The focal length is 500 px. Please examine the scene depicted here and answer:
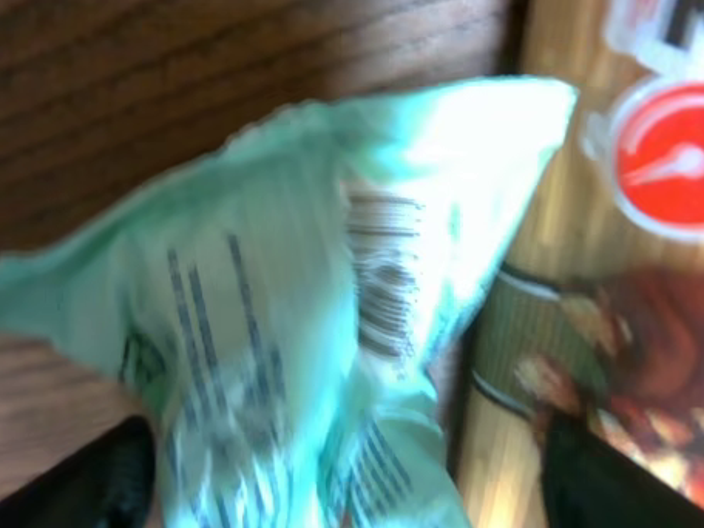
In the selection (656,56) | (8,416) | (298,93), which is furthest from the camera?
(8,416)

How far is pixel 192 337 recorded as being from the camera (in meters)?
0.08

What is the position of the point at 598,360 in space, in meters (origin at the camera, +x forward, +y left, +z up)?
(0.087, -0.043, -0.017)

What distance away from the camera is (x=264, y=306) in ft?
0.26

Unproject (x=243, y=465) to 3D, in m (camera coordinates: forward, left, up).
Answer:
(0.084, 0.018, -0.034)

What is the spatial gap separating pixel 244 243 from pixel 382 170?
0.080ft

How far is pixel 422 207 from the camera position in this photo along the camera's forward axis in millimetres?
77

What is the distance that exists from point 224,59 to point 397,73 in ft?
0.10

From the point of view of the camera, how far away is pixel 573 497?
0.08 meters

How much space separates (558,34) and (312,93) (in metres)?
0.04

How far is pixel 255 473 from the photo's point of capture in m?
0.08

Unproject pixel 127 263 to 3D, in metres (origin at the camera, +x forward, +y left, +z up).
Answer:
(0.082, 0.037, 0.000)

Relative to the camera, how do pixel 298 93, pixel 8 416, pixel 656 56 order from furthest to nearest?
pixel 8 416, pixel 298 93, pixel 656 56

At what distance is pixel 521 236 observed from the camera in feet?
0.28

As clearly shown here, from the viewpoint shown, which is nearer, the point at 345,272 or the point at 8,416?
the point at 345,272

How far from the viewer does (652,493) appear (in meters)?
0.07

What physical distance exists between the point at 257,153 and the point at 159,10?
28 millimetres

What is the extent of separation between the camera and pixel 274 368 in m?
0.08

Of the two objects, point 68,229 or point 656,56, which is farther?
point 68,229

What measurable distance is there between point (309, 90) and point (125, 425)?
6.8cm

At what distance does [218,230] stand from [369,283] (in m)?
0.03

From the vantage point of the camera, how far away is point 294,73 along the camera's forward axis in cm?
8.6

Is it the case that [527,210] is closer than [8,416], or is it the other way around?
[527,210]
